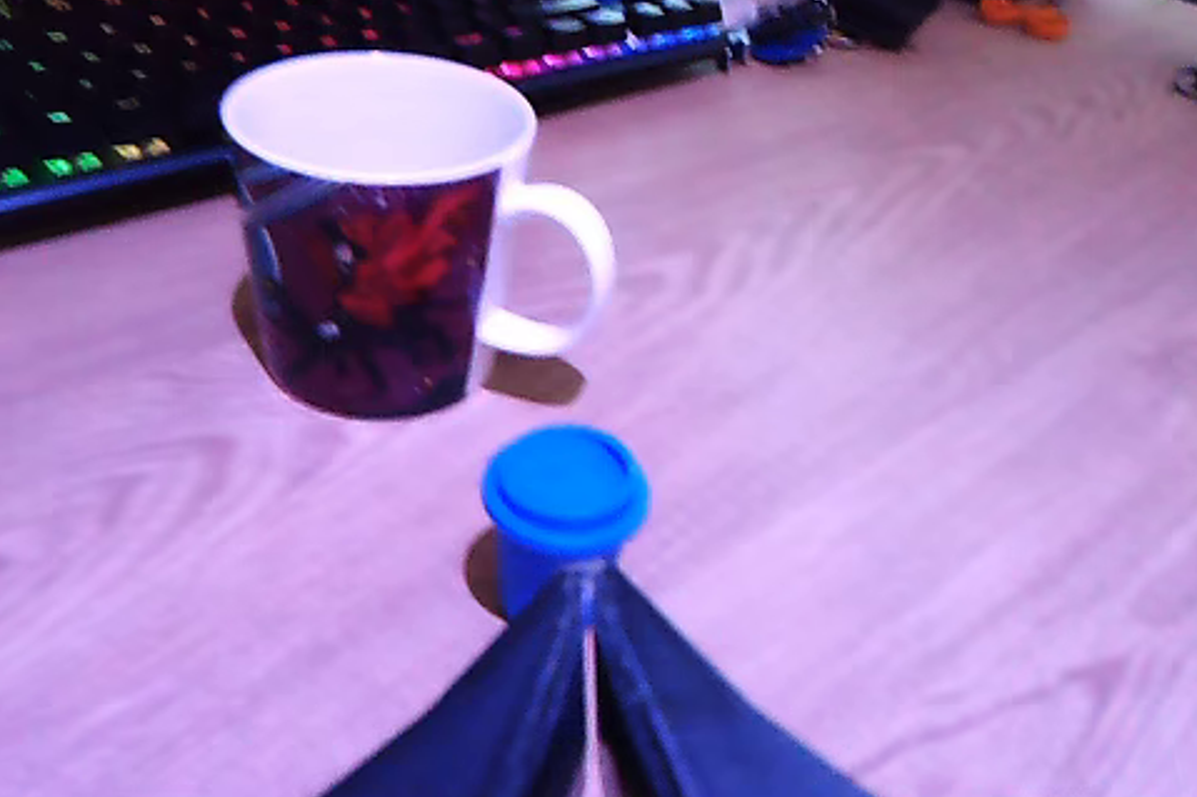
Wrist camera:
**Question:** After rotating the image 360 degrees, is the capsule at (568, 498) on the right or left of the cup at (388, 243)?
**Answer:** right

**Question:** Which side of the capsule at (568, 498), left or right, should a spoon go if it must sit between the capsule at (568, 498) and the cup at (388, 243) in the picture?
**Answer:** left

